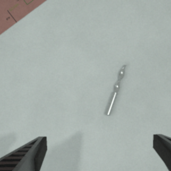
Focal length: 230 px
What's the horizontal offset of the drill bit from the tool tip in this view?
Right by 31 mm.
How far in front of the end effector tip, along its axis, is the drill bit?
Approx. 147 mm.
